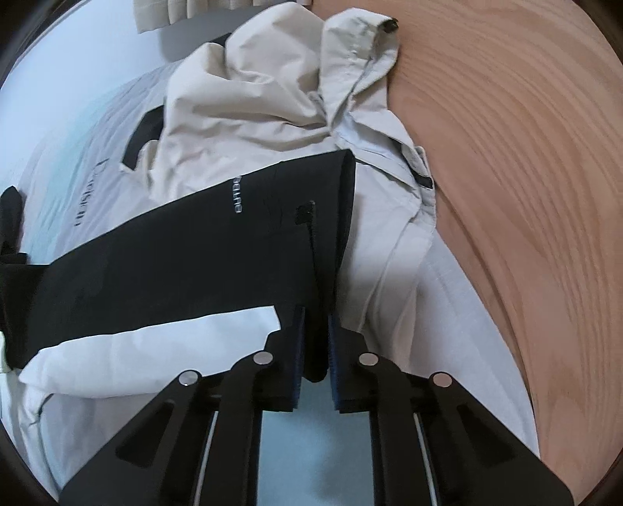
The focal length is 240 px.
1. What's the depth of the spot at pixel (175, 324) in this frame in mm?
163 mm
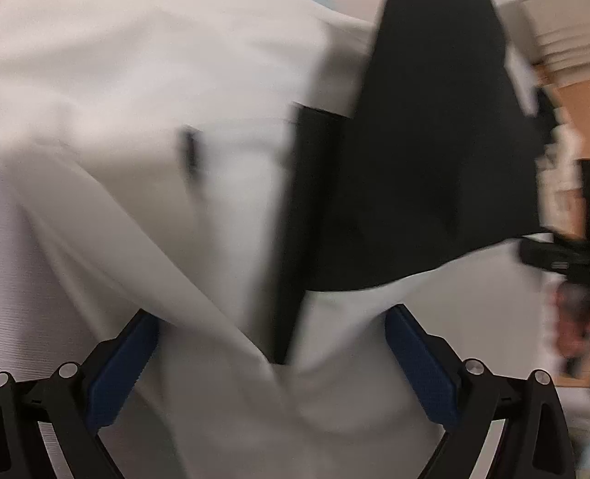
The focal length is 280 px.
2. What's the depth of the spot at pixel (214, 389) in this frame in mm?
92 mm
